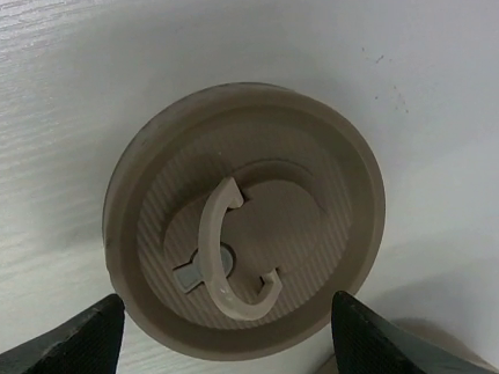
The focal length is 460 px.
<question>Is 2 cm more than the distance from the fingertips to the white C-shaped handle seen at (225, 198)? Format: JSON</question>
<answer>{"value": false}</answer>
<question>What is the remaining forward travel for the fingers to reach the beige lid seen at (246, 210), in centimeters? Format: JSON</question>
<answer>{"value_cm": 4.1}</answer>
